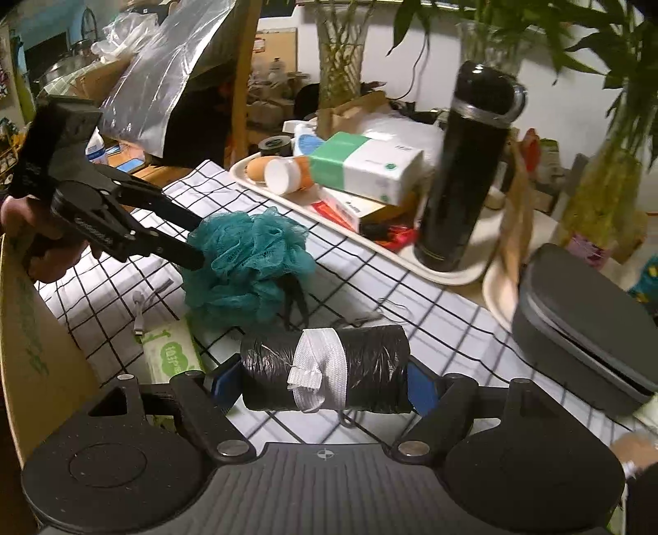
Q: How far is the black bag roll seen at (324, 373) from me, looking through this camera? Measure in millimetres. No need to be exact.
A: The black bag roll seen at (324, 373) sits about 116 mm away.
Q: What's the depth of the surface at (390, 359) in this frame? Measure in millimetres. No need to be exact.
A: 124 mm, roughly.
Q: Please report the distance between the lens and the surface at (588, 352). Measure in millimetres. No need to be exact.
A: I'd say 200 mm.
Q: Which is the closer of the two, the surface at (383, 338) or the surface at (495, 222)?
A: Pretty sure it's the surface at (383, 338).
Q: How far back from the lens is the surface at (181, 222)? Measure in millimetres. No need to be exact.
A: 289 mm from the camera.
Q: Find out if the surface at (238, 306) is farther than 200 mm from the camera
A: yes
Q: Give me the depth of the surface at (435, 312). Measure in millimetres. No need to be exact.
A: The surface at (435, 312) sits about 319 mm away.
